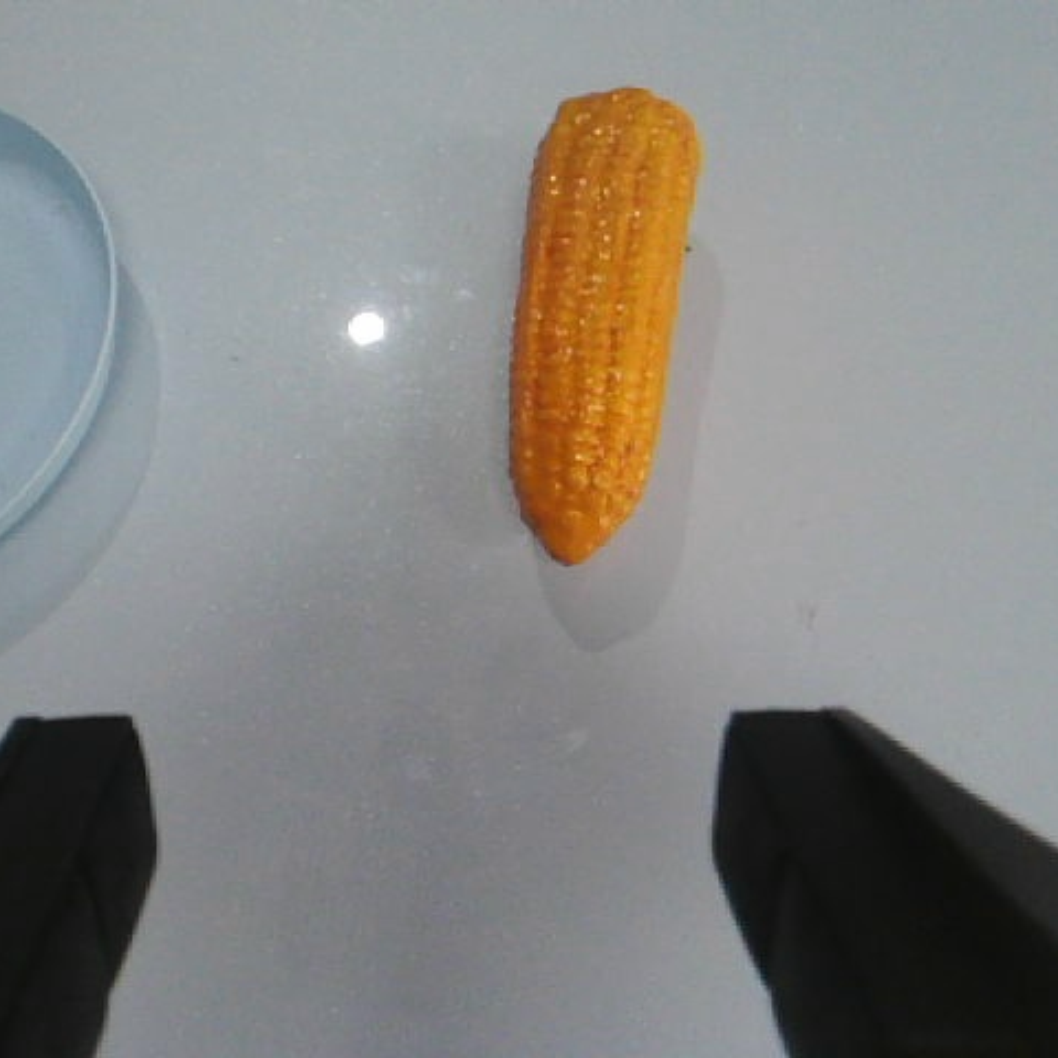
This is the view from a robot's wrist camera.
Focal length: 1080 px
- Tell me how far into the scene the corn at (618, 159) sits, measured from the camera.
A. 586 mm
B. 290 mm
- B
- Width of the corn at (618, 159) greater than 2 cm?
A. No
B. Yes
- B
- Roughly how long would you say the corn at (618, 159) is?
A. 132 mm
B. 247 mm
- A
